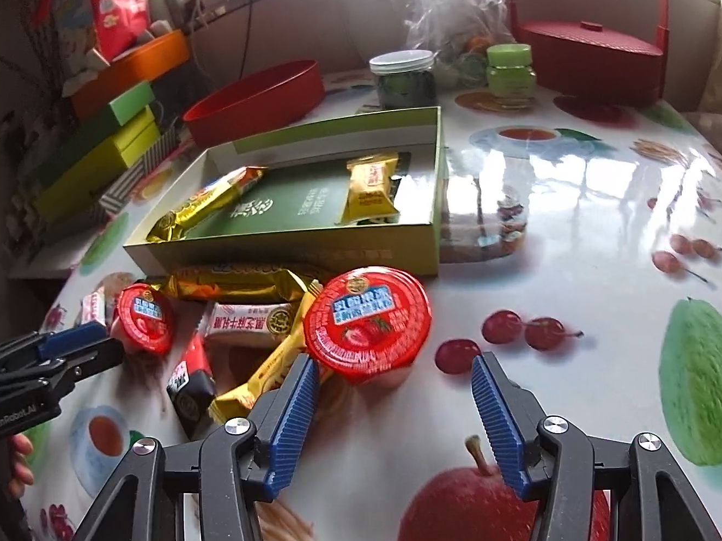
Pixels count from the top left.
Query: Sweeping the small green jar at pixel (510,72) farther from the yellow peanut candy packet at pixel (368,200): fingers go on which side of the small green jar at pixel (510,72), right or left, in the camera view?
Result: left
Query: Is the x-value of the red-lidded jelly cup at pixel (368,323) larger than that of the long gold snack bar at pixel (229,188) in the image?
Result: yes
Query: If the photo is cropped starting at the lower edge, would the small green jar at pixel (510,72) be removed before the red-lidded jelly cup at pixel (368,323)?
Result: no
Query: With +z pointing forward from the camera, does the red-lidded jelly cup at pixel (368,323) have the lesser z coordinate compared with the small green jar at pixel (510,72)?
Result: yes
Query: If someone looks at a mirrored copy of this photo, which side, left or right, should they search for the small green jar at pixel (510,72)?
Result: left
